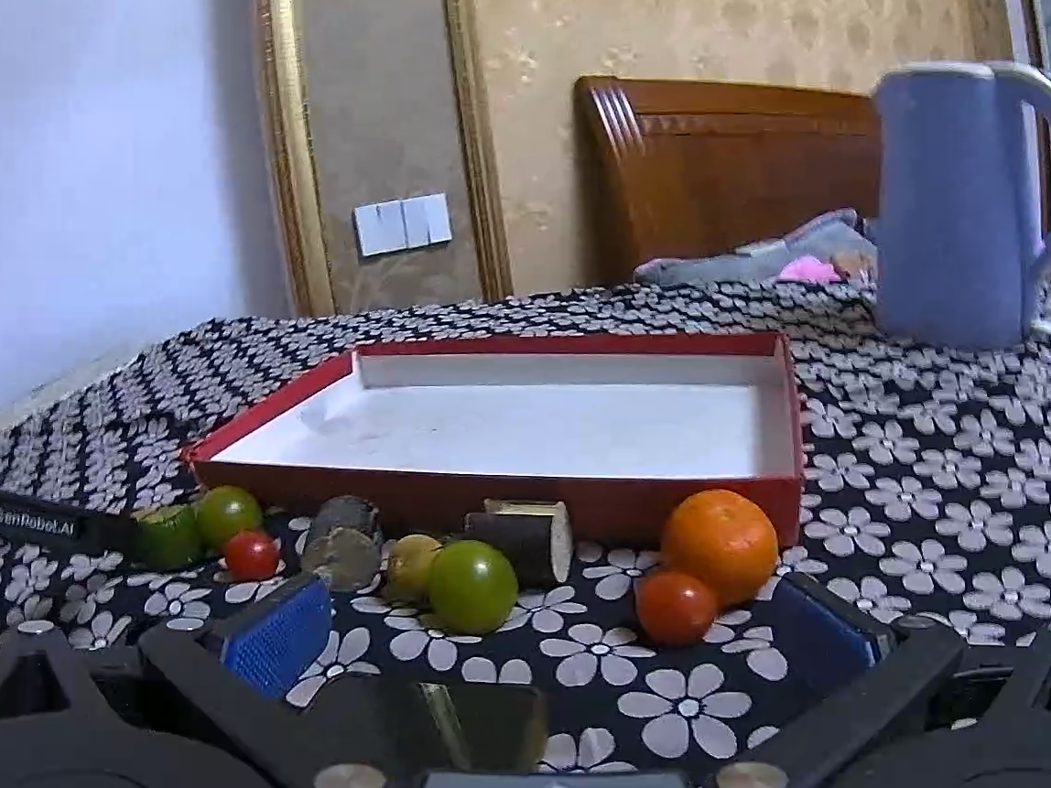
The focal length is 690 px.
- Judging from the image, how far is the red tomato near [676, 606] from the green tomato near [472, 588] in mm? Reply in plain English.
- From the red tomato near [676, 606] to the green tomato near [472, 588] it is 70 mm.
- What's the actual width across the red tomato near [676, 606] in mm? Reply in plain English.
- The real width of the red tomato near [676, 606] is roughly 28 mm.
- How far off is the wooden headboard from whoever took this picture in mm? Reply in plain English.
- The distance from the camera to the wooden headboard is 1433 mm.
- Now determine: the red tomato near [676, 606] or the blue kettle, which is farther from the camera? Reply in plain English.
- Of the red tomato near [676, 606] and the blue kettle, the one with the larger depth is the blue kettle.
